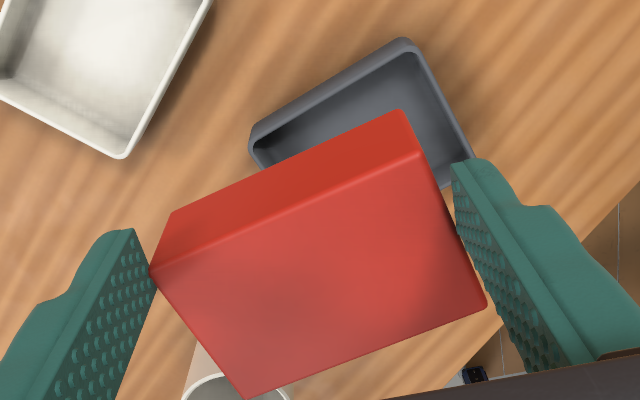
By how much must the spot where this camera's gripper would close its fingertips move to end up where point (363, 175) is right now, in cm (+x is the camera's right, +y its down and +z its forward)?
(1.7, -1.3, -1.0)

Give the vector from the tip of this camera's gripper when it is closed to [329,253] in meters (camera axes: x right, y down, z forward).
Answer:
(0.009, 0.007, -0.001)

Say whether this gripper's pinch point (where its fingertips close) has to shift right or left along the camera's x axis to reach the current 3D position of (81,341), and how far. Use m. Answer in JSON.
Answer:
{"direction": "left", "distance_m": 0.041}

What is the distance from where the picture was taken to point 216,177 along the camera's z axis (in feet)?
1.516

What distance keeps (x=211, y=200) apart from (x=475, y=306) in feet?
0.273

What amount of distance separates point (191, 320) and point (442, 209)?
76 mm

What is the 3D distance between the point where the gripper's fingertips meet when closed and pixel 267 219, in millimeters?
10

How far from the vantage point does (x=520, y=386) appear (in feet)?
0.203

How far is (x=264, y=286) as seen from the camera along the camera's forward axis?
0.511ft

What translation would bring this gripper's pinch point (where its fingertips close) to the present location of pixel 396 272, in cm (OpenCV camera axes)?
(2.7, 1.2, 0.2)

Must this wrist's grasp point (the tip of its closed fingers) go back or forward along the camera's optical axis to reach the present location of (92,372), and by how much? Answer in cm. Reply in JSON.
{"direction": "back", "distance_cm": 3.8}

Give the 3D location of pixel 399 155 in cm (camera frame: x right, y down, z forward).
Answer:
(2.0, -1.1, 14.1)

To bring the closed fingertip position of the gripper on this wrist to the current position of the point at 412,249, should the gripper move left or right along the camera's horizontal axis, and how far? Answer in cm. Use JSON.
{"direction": "right", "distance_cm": 3.1}

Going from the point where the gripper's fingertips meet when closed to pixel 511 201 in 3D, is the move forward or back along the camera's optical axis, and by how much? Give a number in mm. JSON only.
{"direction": "back", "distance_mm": 30}

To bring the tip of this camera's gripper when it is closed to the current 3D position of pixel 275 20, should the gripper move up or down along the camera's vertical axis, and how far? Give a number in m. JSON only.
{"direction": "up", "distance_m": 0.136}

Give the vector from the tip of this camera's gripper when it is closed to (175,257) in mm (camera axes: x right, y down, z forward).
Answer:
(-32, 8, -1)

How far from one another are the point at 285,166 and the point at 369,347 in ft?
0.192

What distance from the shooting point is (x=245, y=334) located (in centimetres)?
16.3

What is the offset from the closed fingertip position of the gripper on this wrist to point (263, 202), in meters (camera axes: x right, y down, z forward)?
(-0.009, -0.007, 0.002)

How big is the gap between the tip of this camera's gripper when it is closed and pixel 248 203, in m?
0.016
